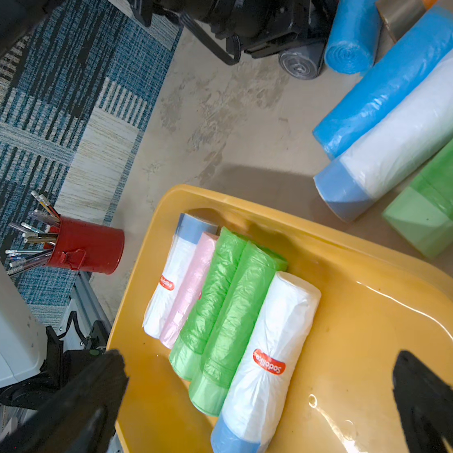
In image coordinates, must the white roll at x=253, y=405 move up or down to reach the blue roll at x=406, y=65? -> up
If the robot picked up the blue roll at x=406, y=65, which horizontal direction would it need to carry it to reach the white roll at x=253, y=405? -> left
